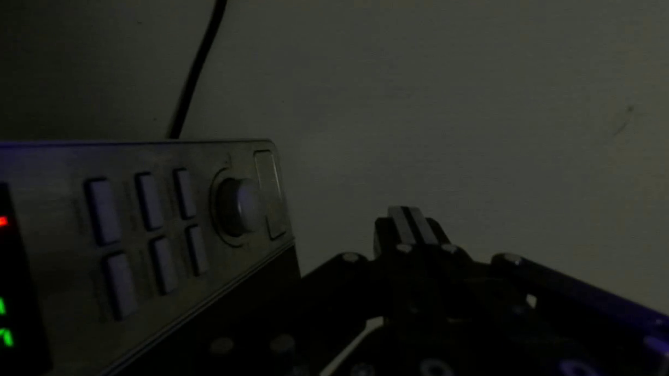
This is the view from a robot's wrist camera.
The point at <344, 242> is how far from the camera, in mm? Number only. 293
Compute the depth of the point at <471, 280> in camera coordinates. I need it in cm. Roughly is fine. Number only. 10
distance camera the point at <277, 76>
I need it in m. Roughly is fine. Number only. 0.29
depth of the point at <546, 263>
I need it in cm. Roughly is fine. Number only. 26
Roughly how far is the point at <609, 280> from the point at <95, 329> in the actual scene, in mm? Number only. 288
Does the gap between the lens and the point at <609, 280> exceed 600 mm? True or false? false
